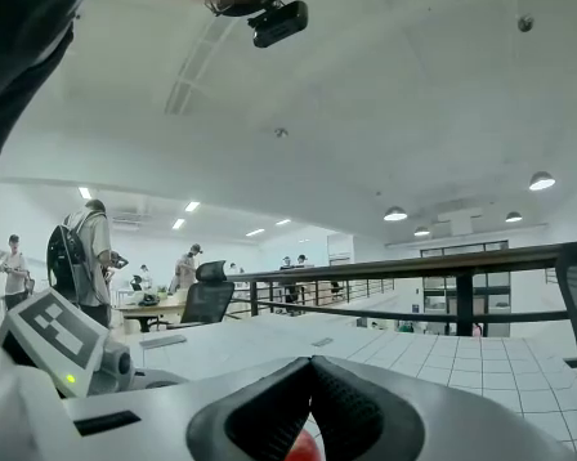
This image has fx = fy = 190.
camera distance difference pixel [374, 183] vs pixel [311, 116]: 1.6 m
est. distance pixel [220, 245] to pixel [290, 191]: 2.8 m
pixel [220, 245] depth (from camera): 5.5 m
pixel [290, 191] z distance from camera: 3.9 m
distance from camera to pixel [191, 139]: 2.8 m
